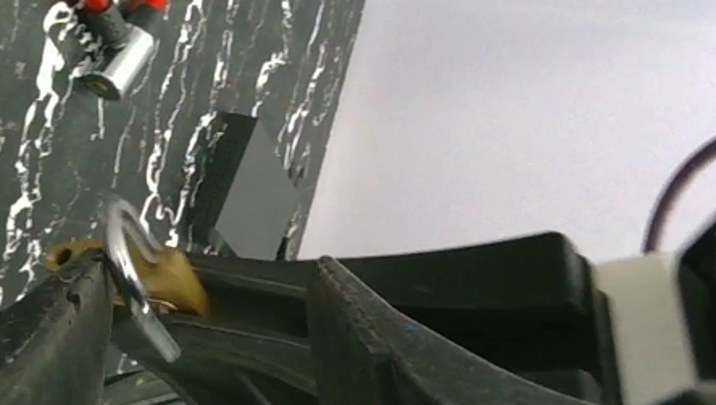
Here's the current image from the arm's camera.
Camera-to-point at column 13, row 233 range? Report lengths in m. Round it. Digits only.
0.34
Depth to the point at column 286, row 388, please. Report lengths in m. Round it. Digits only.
0.18
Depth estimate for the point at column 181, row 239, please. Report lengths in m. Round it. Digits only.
0.54
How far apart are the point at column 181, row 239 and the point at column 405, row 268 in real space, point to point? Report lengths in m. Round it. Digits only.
0.37
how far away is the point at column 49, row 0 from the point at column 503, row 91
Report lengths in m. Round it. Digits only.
0.62
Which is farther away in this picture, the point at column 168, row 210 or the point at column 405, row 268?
point at column 168, row 210
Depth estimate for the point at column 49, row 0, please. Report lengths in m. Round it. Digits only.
0.33
